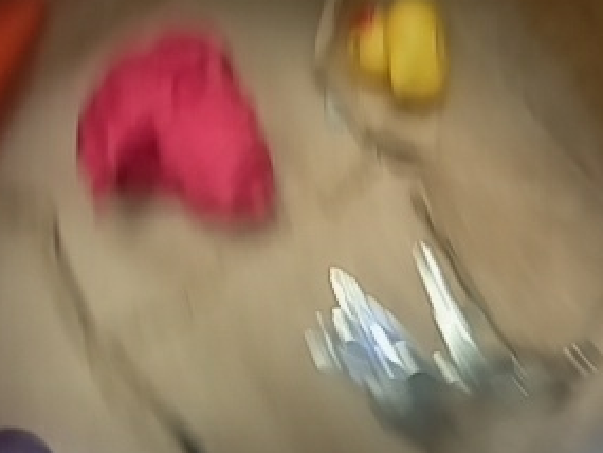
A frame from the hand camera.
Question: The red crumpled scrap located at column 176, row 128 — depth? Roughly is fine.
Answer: 0.18 m

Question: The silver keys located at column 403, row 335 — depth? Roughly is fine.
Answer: 0.22 m

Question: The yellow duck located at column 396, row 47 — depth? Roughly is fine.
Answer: 0.21 m

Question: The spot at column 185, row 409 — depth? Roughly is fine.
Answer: 0.20 m

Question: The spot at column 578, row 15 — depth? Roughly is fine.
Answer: 0.22 m

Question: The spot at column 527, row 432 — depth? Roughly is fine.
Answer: 0.21 m

